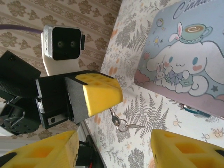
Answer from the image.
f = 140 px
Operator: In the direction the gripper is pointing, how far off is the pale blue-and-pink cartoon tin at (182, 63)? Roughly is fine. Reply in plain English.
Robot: Looks like 3 in.
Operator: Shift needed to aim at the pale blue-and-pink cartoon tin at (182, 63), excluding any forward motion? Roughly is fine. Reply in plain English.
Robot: The move is 3 in to the right and 1 in up.
